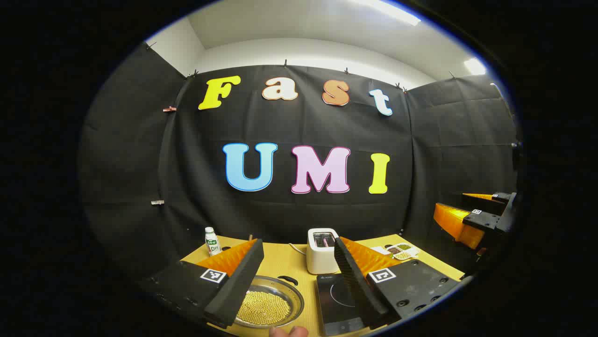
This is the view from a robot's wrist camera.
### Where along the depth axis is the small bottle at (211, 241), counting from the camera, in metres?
0.484

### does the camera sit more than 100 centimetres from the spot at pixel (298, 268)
no

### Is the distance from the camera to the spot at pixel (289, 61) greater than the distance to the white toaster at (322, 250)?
yes

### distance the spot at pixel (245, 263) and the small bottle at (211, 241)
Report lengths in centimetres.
58.0

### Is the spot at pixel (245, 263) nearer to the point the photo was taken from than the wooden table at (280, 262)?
yes

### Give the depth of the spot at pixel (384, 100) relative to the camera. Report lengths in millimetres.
947

